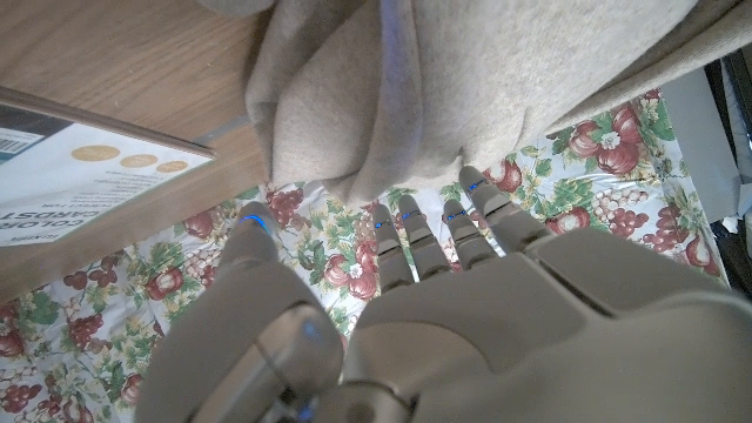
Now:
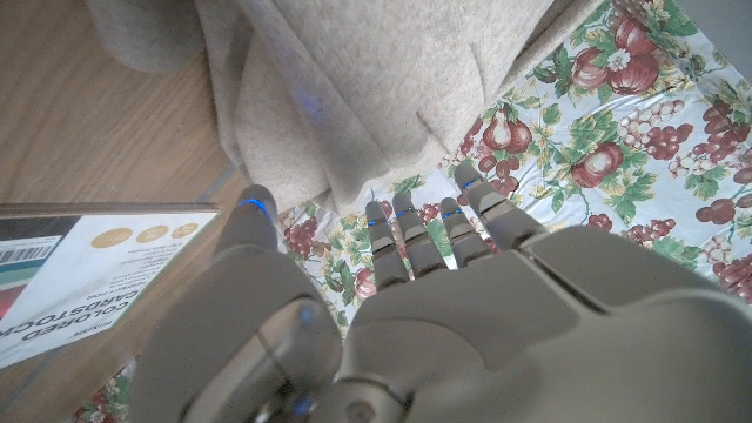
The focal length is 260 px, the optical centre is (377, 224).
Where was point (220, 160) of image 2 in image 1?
[233, 109]
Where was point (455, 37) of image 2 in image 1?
[522, 99]
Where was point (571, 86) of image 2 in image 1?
[566, 148]
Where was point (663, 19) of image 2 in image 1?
[652, 119]
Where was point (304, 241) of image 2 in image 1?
[285, 210]
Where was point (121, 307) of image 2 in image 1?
[74, 224]
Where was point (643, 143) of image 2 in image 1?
[608, 218]
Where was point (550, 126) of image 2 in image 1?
[539, 177]
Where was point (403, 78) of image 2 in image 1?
[471, 119]
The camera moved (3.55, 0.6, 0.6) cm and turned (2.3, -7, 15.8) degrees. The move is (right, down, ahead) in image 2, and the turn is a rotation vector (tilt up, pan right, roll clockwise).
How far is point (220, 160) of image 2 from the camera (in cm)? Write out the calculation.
In image 1: (233, 109)
Lens distortion: small, but non-square pixels can throw off triangulation
Depth ≈ 29.8 cm
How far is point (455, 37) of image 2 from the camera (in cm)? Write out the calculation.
In image 1: (522, 99)
Lens distortion: small, but non-square pixels can throw off triangulation
Depth ≈ 12.2 cm
